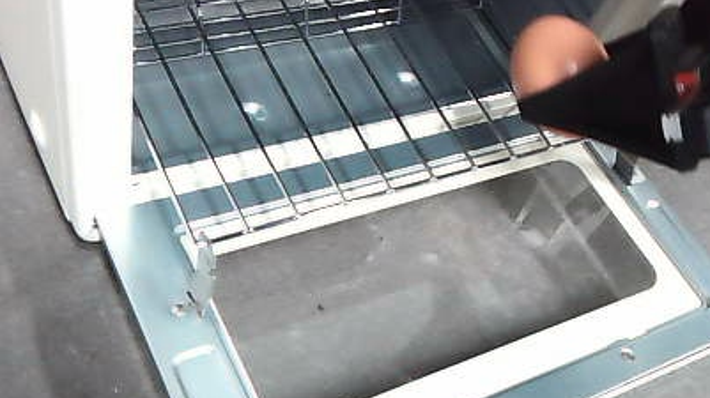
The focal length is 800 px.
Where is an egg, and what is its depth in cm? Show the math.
Location: (556, 48)
Endpoints: (511, 69), (588, 30)
Apparent size = √((588 - 511)² + (69 - 30)²) = 86 px
Physical size ≈ 4.0 cm
Depth = focal length × physical size / apparent size = 800 × 4.0 / 86 = 37.2 cm
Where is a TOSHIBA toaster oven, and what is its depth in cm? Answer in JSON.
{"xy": [254, 48], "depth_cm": 47.4}
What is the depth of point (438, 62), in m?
0.50
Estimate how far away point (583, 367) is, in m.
0.38
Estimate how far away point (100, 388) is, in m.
0.36
